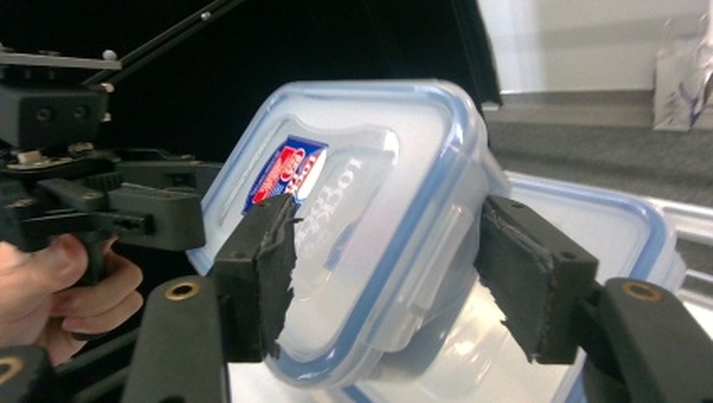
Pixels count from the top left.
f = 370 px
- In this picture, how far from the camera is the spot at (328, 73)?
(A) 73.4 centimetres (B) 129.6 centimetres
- B
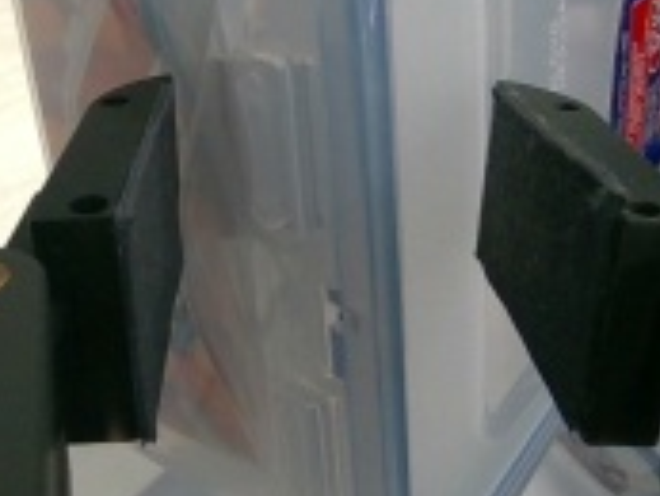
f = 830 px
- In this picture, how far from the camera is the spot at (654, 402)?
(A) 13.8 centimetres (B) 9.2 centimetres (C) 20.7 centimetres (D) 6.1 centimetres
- B
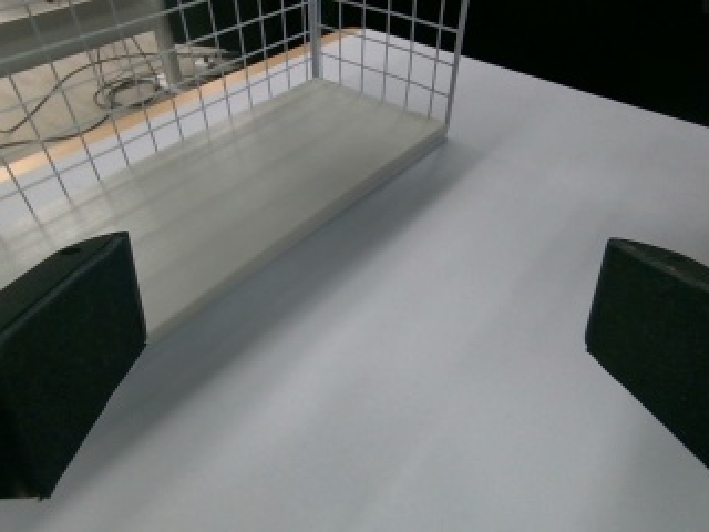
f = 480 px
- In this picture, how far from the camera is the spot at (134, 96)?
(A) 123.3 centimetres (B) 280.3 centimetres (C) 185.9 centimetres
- C
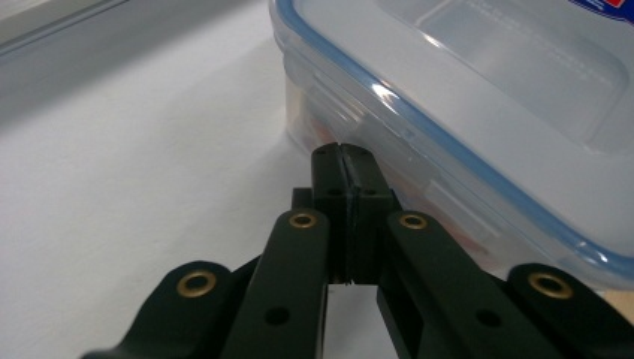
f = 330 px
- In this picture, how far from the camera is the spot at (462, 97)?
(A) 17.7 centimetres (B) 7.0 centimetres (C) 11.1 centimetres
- A
